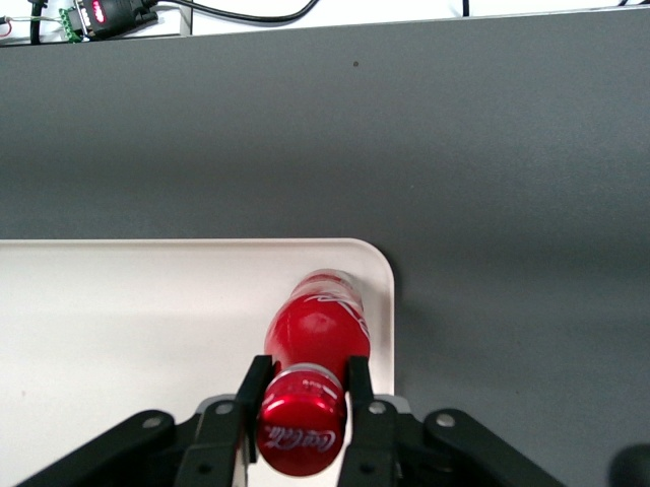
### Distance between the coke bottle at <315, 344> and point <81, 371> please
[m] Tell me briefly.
0.268 m

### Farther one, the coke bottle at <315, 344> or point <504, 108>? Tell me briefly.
Farther: point <504, 108>

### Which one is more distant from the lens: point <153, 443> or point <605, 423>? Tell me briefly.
Point <605, 423>, it's more distant.

